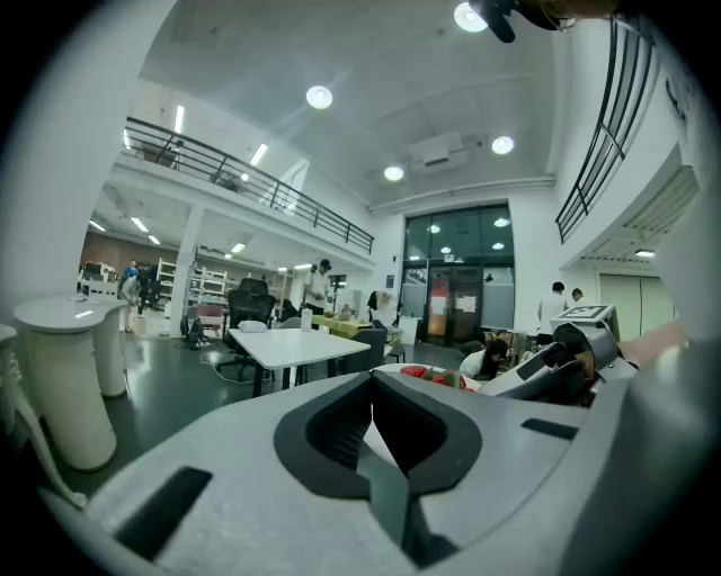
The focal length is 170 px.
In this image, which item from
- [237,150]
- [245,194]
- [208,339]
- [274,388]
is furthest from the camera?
[237,150]

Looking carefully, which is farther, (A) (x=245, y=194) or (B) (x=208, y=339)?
(A) (x=245, y=194)

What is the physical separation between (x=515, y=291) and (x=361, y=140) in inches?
245.45

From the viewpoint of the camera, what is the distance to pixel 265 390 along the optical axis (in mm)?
1566

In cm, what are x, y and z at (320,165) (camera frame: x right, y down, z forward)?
(-143.1, -390.8, 465.2)

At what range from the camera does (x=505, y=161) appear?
11.364 ft

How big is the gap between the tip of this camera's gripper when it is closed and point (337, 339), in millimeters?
1271

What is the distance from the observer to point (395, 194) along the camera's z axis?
6.247 m

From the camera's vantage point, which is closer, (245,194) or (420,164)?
(245,194)

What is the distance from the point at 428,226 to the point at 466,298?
3.037m

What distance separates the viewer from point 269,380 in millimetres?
1841

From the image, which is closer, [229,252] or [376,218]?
[229,252]

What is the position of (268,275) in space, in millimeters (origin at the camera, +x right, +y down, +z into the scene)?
(-2564, -354, 4160)

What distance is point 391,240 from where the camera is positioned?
6581mm

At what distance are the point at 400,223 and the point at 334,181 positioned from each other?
116.47 inches

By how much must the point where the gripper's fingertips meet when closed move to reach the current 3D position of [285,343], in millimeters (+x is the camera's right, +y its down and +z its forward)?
(-492, 283, 842)

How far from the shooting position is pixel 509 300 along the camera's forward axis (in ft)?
13.814

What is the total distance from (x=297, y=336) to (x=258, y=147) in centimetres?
679.9

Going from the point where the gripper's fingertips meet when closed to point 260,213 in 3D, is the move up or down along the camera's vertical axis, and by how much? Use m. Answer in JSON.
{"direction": "up", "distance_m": 1.738}

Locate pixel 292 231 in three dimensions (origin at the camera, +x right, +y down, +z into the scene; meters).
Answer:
(-1.865, -1.464, 4.035)

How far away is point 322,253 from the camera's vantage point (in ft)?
17.040

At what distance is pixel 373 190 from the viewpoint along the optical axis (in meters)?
6.432

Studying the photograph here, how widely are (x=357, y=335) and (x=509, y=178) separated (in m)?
6.566

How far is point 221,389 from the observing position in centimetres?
131.8

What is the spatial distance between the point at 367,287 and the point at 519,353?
5.572 meters

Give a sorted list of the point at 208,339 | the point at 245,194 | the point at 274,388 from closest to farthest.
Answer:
the point at 274,388 < the point at 208,339 < the point at 245,194

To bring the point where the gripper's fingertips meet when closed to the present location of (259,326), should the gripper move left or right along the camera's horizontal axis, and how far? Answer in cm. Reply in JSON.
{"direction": "left", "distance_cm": 78.0}
